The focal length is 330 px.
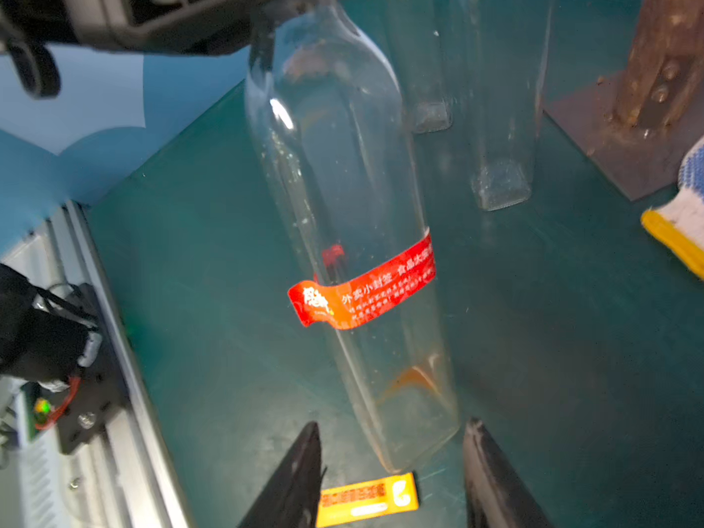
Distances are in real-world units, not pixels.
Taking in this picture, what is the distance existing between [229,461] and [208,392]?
68mm

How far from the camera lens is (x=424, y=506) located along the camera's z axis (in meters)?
0.239

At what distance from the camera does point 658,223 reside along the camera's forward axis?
0.253 m

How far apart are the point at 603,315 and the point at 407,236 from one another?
21.2 centimetres

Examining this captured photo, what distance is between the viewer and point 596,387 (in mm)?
230

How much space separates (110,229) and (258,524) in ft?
1.966

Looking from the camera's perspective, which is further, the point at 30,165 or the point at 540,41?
the point at 30,165

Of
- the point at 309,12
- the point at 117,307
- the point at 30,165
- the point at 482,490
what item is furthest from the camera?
the point at 30,165

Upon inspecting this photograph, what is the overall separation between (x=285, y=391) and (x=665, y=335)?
31.4 centimetres

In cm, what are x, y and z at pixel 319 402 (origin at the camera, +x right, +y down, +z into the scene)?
(-2.7, 11.3, 30.4)

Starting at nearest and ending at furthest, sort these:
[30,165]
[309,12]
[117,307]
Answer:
1. [309,12]
2. [117,307]
3. [30,165]

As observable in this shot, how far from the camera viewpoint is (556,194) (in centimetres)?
31.0

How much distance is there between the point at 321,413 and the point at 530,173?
10.71 inches

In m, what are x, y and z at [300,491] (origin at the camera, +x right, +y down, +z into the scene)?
(-0.011, 0.047, 0.077)

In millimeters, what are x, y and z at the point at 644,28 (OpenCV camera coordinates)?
(233, -175, 236)

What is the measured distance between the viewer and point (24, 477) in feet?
1.251

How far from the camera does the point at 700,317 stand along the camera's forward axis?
8.82 inches

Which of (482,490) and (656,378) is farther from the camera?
(656,378)

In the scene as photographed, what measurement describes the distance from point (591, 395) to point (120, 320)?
1.637 ft

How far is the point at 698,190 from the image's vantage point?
25.2 centimetres

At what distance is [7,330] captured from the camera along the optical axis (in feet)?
1.085

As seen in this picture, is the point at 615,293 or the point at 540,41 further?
the point at 615,293

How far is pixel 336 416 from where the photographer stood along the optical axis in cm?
29.2
